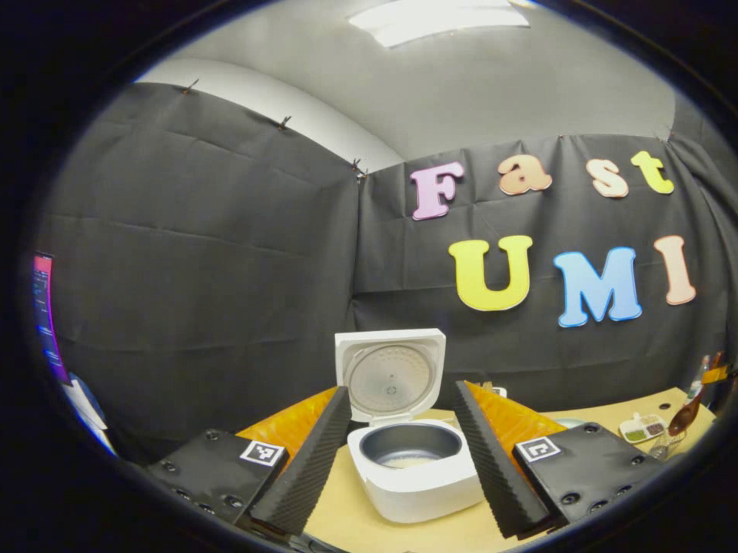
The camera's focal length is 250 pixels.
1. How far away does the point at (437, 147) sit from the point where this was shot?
I'd estimate 275.9 centimetres.
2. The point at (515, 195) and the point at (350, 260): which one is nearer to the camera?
I'd say the point at (515, 195).
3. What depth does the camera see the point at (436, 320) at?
Around 101.7 centimetres.
